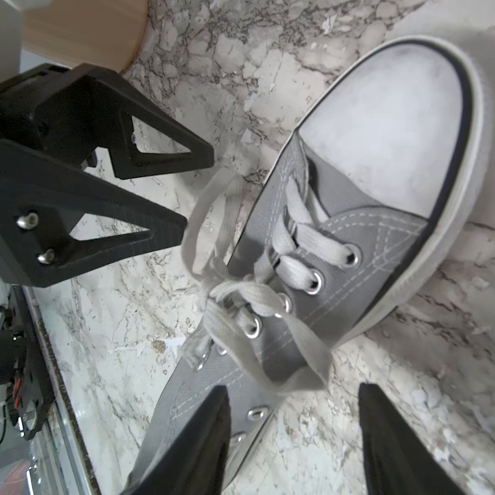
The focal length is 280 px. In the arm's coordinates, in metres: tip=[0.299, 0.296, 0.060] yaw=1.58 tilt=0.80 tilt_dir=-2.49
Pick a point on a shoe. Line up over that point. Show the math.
Shoe: at (364, 207)
Where the gripper would land: (309, 390)
Gap right in the image ≈ 0.025 m
Gap up in the image ≈ 0.064 m
Image right, in the arm's axes = (cos(yaw), sin(yaw)) = (cos(1.58), sin(1.58)) = (-0.009, 1.000)
Image up, in the arm's axes = (-sin(yaw), cos(yaw)) = (-1.000, -0.009)
Move = gap right * image right + gap up * image up = 0.025 * (-0.009, 1.000) + 0.064 * (-1.000, -0.009) = (-0.064, 0.024) m
Goal = tip + move = (0.299, 0.296) + (-0.064, 0.024) = (0.235, 0.320) m
Distance to move = sqrt((-0.064)^2 + 0.024^2) = 0.068 m
Lined up before the move (within 0.02 m)? 0.068 >= 0.02, so no
